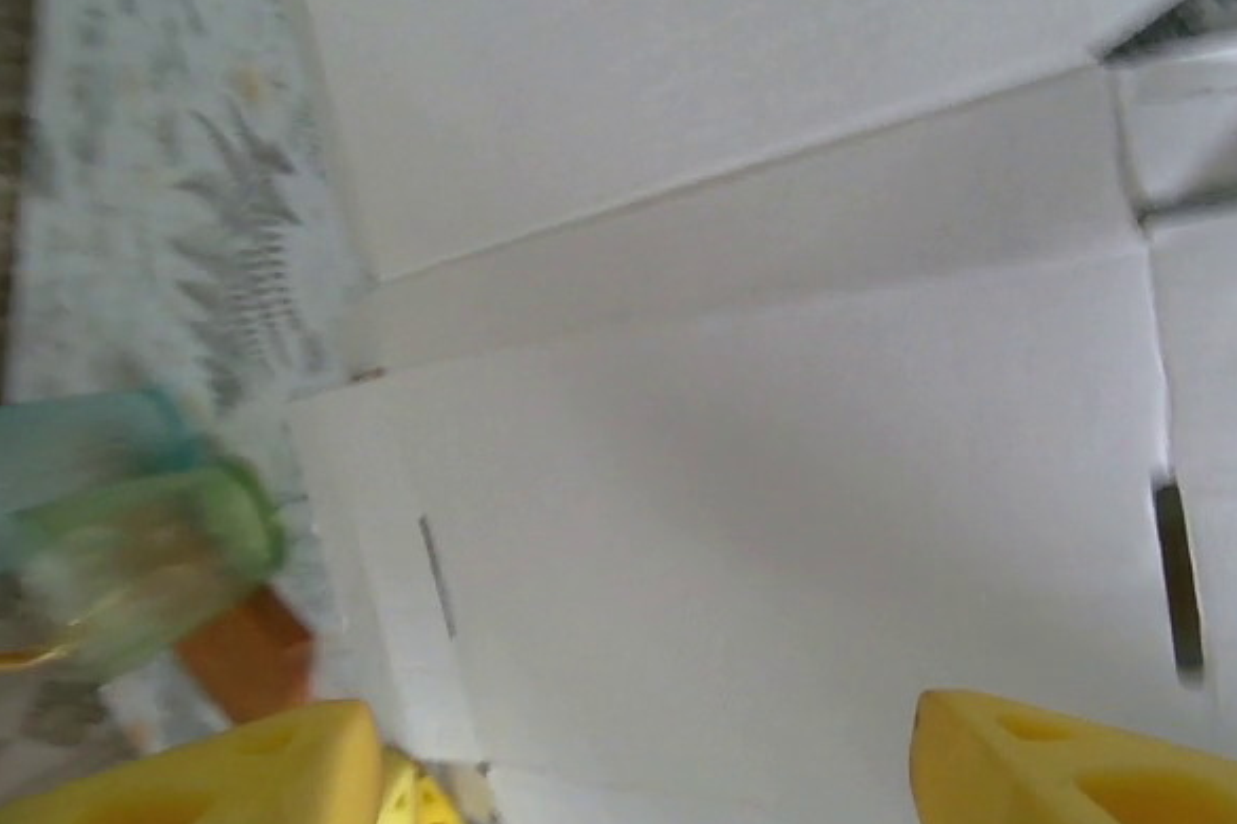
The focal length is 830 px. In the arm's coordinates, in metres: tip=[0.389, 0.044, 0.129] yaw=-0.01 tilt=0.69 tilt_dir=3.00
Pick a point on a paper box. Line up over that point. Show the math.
Paper box: at (760, 508)
Spot straight below the gripper: (973, 440)
Gap right in the picture ≈ -0.043 m
Gap up in the picture ≈ -0.022 m
Picture right, in the arm's axes = (cos(yaw), sin(yaw)) = (cos(-0.01), sin(-0.01)) = (1.000, -0.010)
Picture up, in the arm's axes = (-sin(yaw), cos(yaw)) = (0.010, 1.000)
Move = gap right × picture right + gap up × picture up = -0.043 × (1.000, -0.010) + (-0.022) × (0.010, 1.000) = (-0.043, -0.022) m
New position = tip + move = (0.389, 0.044) + (-0.043, -0.022) = (0.346, 0.022) m
Distance to move = √((-0.043)² + (-0.022)²) = 0.048 m
Already lined up (within 0.02 m)? 0.048 ≥ 0.02, so no
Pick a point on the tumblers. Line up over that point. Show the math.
Tumblers: at (142, 552)
Spot straight below the gripper: (973, 440)
Gap right in the picture ≈ -0.307 m
Gap up in the picture ≈ -0.101 m
Picture right, in the arm's axes = (cos(yaw), sin(yaw)) = (cos(-0.01), sin(-0.01)) = (1.000, -0.010)
Picture up, in the arm's axes = (-sin(yaw), cos(yaw)) = (0.010, 1.000)
Move = gap right × picture right + gap up × picture up = -0.307 × (1.000, -0.010) + (-0.101) × (0.010, 1.000) = (-0.308, -0.098) m
New position = tip + move = (0.389, 0.044) + (-0.308, -0.098) = (0.081, -0.054) m
Distance to move = √((-0.308)² + (-0.098)²) = 0.323 m
Already lined up (within 0.02 m)? 0.323 ≥ 0.02, so no
